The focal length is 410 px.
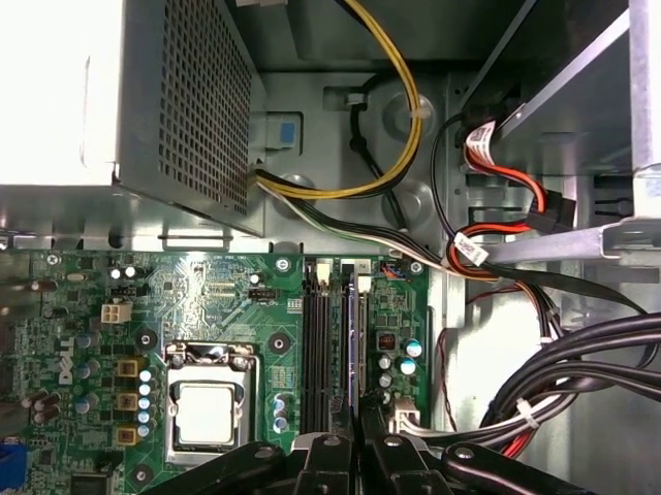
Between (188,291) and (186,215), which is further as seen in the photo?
(188,291)

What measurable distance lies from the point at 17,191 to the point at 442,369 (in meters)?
0.198

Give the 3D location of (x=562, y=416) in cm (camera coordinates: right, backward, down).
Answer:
(13.5, -23.4, 9.4)

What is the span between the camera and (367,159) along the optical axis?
23.5 cm

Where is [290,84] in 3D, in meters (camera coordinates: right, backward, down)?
(-0.023, -0.243, -0.101)

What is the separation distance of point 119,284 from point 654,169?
9.39 inches

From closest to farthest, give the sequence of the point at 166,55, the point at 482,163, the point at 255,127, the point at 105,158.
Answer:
1. the point at 105,158
2. the point at 166,55
3. the point at 482,163
4. the point at 255,127

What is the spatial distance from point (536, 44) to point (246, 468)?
0.504 feet

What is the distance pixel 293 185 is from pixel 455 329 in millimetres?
122

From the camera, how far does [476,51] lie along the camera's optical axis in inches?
8.26

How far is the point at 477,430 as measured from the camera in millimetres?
170

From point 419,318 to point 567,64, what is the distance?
140 mm

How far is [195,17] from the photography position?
129 millimetres

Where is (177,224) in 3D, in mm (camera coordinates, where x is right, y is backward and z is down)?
(-61, -165, -12)

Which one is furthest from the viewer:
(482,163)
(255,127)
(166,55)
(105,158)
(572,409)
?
(572,409)

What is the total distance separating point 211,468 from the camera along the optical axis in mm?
90

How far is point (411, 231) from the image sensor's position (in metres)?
0.234

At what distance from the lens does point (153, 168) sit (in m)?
0.103

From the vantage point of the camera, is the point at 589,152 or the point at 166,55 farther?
the point at 589,152

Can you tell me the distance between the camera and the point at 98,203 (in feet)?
0.374

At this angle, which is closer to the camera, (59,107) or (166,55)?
(59,107)

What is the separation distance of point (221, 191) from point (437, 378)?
6.12 inches

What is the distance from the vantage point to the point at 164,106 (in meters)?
0.109
